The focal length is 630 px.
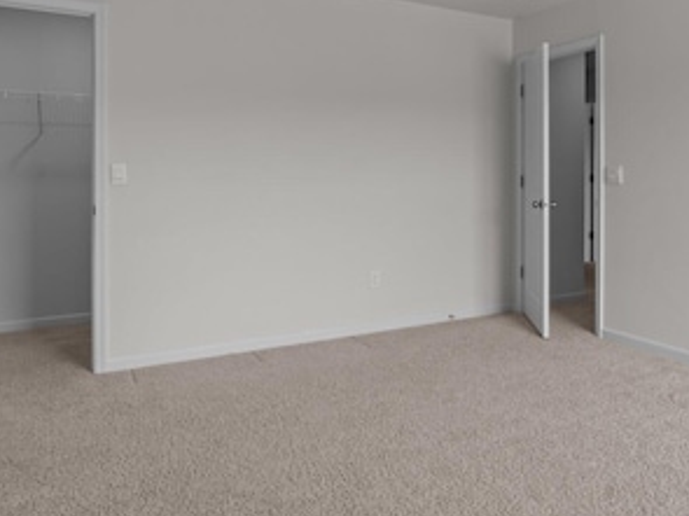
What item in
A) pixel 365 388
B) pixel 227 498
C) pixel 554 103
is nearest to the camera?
pixel 227 498

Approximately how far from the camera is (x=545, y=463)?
2475 millimetres

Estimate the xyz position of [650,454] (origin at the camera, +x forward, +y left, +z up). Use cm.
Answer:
(251, -125, -78)

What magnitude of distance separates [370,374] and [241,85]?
1.96 metres

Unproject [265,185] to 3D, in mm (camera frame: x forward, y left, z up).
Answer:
(4133, 496, 492)

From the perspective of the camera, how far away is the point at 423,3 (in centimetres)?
444

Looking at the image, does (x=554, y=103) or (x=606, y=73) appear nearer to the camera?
(x=606, y=73)

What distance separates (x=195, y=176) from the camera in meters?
3.94

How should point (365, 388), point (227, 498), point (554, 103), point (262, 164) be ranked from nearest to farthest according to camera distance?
point (227, 498)
point (365, 388)
point (262, 164)
point (554, 103)

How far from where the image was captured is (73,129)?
4.99 meters

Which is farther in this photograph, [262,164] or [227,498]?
[262,164]

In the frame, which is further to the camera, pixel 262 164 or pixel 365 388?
pixel 262 164

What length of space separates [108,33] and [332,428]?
8.27ft

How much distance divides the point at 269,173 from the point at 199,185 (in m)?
0.45

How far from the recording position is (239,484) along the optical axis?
2427 millimetres

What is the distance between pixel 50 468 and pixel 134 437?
35 centimetres

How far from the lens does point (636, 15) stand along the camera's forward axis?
3.72m

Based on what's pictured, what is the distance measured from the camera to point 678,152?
11.7 feet

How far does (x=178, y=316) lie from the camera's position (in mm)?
3984

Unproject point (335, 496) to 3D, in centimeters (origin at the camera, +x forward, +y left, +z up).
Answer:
(230, 2, -81)

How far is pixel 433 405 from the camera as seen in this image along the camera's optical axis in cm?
314

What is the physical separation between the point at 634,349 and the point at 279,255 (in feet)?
7.86

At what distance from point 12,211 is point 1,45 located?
1212 mm
